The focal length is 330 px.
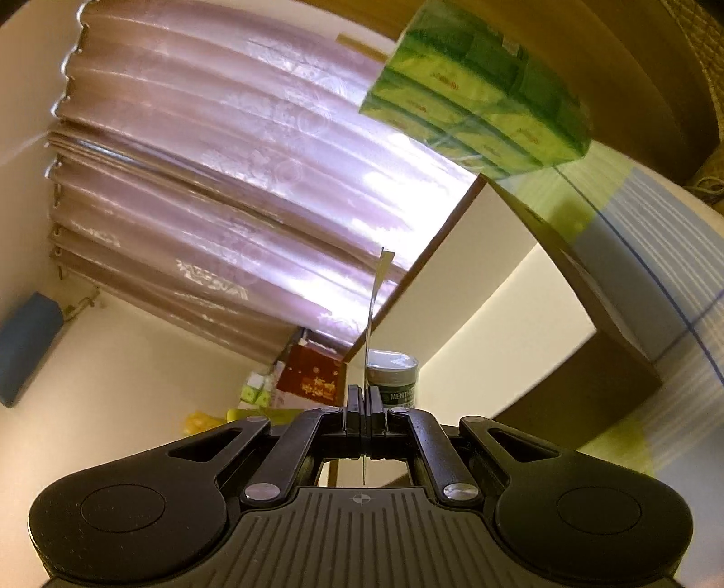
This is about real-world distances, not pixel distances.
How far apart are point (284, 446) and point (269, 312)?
1880 mm

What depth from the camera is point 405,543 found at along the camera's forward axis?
1.71 inches

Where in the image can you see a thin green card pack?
(384, 265)

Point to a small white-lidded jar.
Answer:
(392, 376)

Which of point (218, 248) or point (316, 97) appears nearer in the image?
point (316, 97)

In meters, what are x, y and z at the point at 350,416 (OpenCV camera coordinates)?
(-0.003, 0.032, 0.102)

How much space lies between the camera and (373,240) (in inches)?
60.51

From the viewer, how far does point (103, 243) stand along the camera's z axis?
1.601 m

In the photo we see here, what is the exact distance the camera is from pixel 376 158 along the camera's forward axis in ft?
4.352

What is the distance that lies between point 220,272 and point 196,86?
0.978m

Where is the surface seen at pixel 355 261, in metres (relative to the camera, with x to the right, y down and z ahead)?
(-0.027, -0.244, 1.598)

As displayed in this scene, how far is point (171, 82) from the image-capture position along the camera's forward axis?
3.451ft

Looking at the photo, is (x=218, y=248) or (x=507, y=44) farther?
(x=218, y=248)

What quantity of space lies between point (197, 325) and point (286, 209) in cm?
104.8

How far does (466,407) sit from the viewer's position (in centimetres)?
37.8

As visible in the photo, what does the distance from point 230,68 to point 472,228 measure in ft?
4.289

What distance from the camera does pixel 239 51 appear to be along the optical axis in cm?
98.9

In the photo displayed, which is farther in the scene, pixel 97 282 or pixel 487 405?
pixel 97 282

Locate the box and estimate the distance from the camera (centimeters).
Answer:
(602, 362), 14.8 centimeters

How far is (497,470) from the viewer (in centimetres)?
6.3
